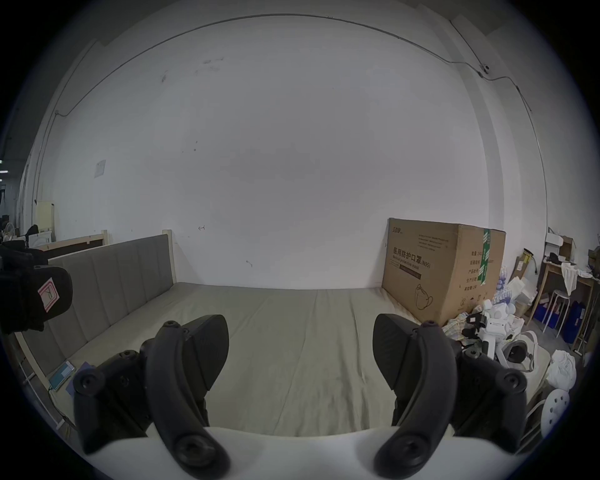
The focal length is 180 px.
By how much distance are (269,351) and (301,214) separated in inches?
30.65

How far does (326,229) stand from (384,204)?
0.44m

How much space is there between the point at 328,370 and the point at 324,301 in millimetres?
510

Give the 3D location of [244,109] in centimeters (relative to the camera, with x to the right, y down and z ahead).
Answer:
(-37.9, -89.1, 96.0)

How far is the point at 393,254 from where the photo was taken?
105.0cm

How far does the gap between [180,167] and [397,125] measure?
1.60m

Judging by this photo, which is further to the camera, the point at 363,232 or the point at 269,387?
the point at 363,232

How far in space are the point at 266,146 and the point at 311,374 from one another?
1.18 meters

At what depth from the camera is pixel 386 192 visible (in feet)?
3.56

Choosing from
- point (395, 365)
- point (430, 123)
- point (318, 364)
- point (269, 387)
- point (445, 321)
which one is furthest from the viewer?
point (430, 123)

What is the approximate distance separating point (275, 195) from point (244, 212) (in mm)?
219

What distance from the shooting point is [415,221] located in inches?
32.67

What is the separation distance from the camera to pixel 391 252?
1080 millimetres

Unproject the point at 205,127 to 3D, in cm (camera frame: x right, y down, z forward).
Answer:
(-65.9, -78.4, 96.0)

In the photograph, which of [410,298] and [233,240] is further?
[233,240]

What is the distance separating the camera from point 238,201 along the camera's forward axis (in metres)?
1.05

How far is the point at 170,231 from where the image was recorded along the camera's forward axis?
103.0 centimetres

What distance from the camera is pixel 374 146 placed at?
103.7 cm

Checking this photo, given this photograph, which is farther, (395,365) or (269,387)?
(269,387)

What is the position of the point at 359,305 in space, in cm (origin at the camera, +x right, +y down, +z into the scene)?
(33.2, 35.9, 90.5)

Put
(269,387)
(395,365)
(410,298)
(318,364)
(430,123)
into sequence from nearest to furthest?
(395,365)
(269,387)
(318,364)
(410,298)
(430,123)

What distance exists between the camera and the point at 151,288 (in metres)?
0.78

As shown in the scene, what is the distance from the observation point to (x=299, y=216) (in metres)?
1.08
